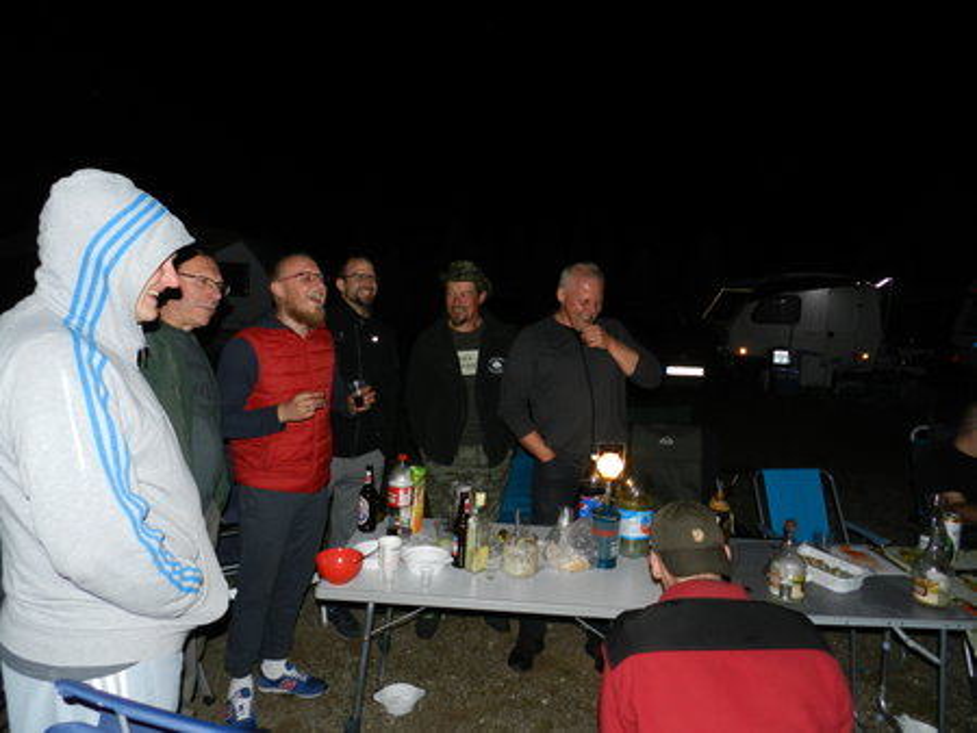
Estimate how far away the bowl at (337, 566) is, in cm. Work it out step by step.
Opposite edges: (316, 566), (362, 566)
Physical size ~ 15.5 cm
Apparent size = 362 - 316 = 46 px
Focal length ~ 650 px
Distance from the camera = focal length * physical size / apparent size = 650 * 15.5 / 46 = 219.0 cm
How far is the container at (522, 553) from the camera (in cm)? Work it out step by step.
Opposite edges: (520, 534), (520, 577)
Physical size ~ 14.9 cm
Apparent size = 577 - 534 = 43 px
Distance from the camera = focal length * physical size / apparent size = 650 * 14.9 / 43 = 225.2 cm
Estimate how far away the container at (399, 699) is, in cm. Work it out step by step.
Opposite edges: (373, 696), (424, 696)
Physical size ~ 20.7 cm
Apparent size = 424 - 373 = 51 px
Distance from the camera = focal length * physical size / apparent size = 650 * 20.7 / 51 = 263.8 cm
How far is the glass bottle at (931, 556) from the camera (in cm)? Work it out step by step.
Opposite edges: (937, 515), (932, 607)
Physical size ~ 29.7 cm
Apparent size = sqrt((937 - 932)**2 + (607 - 515)**2) = 92 px
Distance from the camera = focal length * physical size / apparent size = 650 * 29.7 / 92 = 209.8 cm
